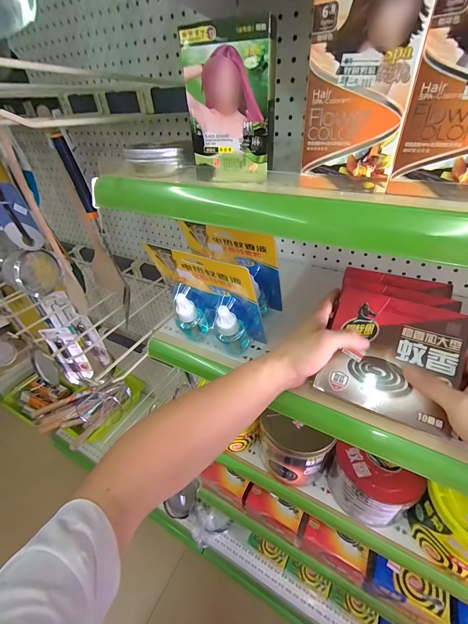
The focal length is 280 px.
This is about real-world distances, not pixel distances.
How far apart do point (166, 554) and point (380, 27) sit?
1.522m

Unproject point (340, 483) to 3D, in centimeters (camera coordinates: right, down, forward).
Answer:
(18.8, 30.1, 49.5)

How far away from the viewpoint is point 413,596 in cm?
55.9

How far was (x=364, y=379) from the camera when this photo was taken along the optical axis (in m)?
0.320

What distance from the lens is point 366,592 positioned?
634mm

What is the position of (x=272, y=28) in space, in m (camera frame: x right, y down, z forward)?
(0.027, -0.199, 0.197)

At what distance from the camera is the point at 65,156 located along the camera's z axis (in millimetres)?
428

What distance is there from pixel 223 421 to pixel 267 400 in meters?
0.055

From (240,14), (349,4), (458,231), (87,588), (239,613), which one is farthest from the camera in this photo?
(239,613)

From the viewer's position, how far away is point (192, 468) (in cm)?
30.0

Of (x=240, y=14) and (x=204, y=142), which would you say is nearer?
(x=204, y=142)

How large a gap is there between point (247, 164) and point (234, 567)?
4.162ft

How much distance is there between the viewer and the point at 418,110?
176mm

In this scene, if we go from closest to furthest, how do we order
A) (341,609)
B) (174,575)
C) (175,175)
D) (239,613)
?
1. (175,175)
2. (341,609)
3. (239,613)
4. (174,575)

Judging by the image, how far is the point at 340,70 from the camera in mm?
181

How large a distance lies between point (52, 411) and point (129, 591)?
77.2 centimetres

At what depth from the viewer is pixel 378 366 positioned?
1.056 feet

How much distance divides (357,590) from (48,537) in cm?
75.9

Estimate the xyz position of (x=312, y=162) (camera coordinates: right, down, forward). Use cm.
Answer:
(6.1, -11.6, 21.8)

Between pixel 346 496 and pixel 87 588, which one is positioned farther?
pixel 346 496

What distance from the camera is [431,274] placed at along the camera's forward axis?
524mm

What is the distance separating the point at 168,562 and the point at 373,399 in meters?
1.256

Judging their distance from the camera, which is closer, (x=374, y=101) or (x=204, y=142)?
(x=374, y=101)
